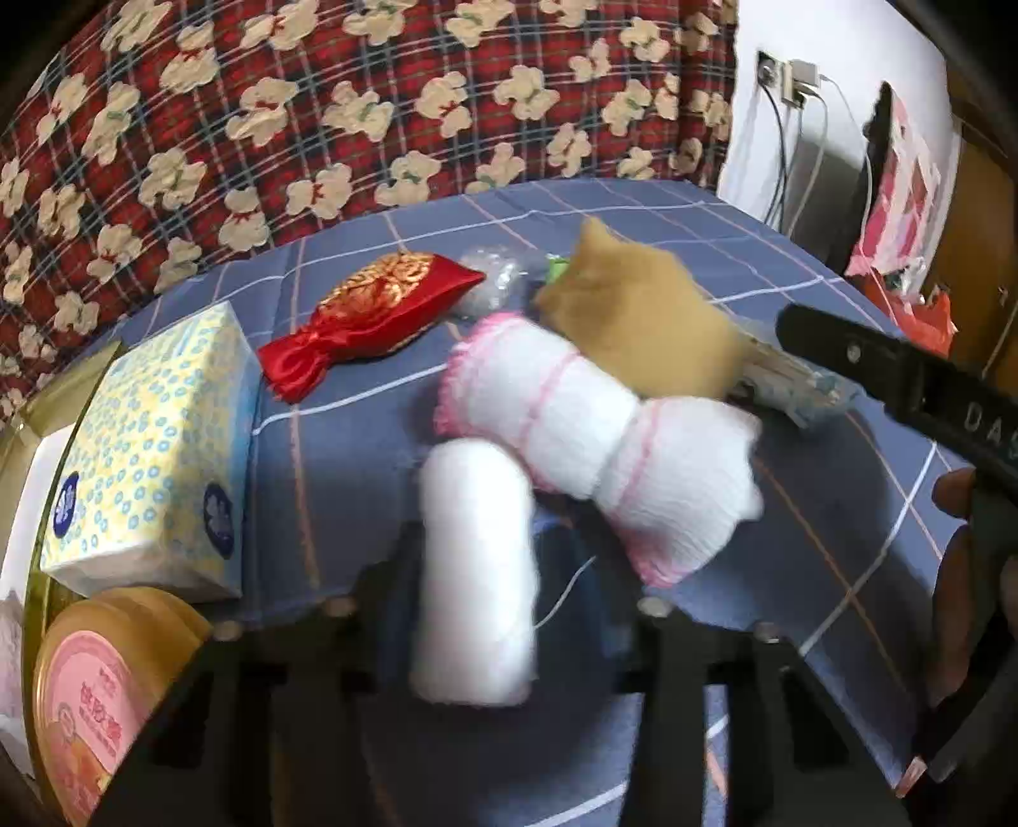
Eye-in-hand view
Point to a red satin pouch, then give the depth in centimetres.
(376, 319), 17.1 cm

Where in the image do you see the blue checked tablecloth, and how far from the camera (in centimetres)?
(828, 509), 12.5 cm

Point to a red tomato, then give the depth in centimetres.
No red tomato in view, so I can't say.

